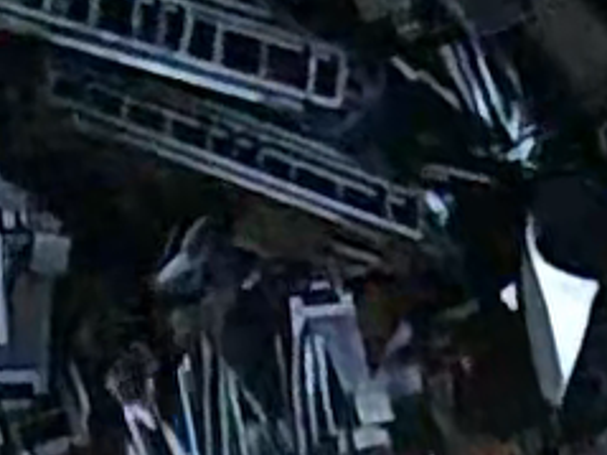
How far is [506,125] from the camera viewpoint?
0.301m

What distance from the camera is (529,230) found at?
0.306 meters

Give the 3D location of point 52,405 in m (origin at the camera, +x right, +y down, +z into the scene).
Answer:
(-0.049, 0.034, 0.283)

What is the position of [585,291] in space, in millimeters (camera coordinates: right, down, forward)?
(57, 13, 303)

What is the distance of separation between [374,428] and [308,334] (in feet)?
0.075

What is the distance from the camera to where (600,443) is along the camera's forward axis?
31.4cm

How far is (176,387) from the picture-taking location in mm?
291

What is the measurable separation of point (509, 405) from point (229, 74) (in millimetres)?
94

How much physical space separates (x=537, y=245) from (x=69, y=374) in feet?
0.324

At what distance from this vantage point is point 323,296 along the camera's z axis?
0.307 metres

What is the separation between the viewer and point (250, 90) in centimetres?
27.2

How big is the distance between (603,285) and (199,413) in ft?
0.295

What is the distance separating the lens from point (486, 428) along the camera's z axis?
0.309 m

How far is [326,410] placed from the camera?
0.298 meters

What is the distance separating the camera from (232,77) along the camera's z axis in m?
0.271

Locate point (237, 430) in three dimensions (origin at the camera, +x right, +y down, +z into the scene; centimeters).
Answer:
(-1.3, 4.0, 29.3)

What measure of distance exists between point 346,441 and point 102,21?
96 millimetres
